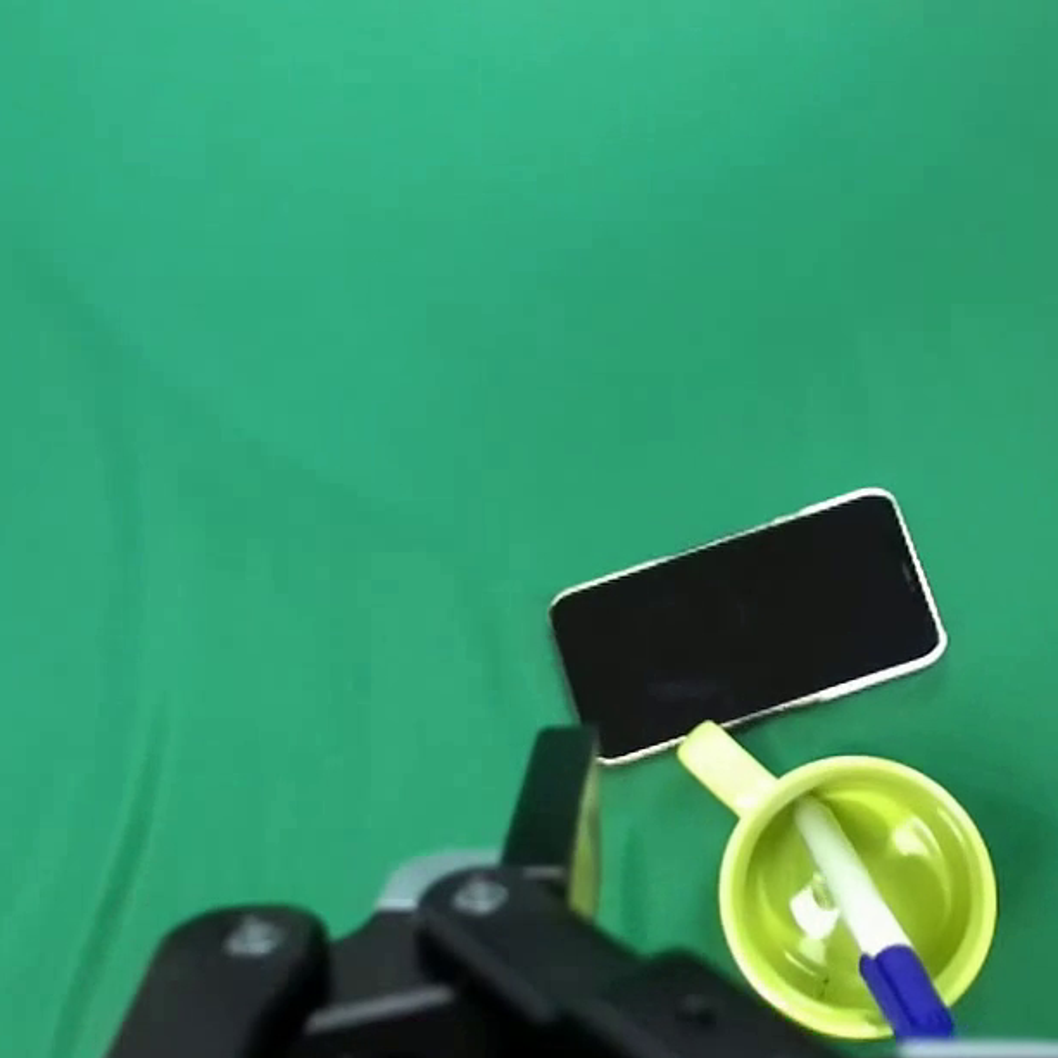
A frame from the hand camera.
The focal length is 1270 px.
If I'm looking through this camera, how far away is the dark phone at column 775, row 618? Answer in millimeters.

500 millimeters

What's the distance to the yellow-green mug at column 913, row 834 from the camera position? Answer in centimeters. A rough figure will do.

45 centimeters

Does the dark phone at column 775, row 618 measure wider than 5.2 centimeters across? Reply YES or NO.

YES

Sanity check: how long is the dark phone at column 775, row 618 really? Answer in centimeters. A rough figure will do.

15 centimeters

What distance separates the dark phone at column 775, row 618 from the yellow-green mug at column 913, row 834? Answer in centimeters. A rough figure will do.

10 centimeters

